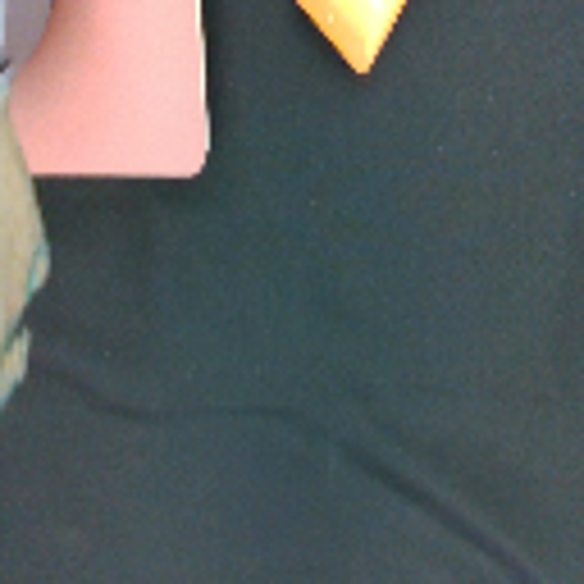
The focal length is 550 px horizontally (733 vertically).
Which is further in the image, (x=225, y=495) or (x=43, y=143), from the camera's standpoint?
(x=225, y=495)

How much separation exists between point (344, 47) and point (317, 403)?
159mm

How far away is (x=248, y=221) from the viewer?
0.999 ft

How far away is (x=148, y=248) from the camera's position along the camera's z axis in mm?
308

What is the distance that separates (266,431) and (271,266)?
8.3 cm

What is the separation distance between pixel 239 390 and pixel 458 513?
0.521ft

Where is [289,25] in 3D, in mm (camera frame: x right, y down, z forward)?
(-1, -101, 274)

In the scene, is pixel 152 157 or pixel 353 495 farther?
pixel 353 495

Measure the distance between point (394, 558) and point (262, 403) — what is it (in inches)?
5.03

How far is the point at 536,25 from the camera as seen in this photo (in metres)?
0.277

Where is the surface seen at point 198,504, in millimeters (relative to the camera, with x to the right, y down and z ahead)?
(-61, 100, 363)

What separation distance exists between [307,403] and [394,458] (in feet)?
0.209

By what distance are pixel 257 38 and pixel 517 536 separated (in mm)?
291

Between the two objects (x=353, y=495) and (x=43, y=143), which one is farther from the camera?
(x=353, y=495)

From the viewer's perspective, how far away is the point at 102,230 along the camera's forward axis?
0.998 ft

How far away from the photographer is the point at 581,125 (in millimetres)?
293

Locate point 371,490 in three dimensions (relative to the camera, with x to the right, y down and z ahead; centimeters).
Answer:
(5.2, 9.4, 36.2)

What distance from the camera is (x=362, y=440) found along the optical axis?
0.350m

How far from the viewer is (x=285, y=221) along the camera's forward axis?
30.5 cm

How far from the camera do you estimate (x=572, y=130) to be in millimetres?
293

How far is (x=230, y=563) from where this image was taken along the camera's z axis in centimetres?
37.8
